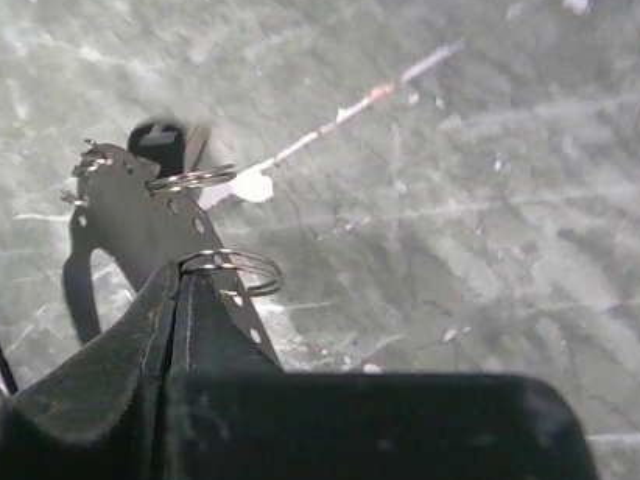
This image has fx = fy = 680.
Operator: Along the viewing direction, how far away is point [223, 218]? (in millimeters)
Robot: 254 mm from the camera.
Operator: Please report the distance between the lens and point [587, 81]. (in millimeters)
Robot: It's 233 mm away.
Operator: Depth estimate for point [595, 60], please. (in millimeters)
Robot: It's roughly 233 mm from the lens.
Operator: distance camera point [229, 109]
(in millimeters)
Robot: Its depth is about 257 mm.
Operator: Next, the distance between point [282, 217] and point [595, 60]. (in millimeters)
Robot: I'd say 116 mm.
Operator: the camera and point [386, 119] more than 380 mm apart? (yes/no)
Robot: no
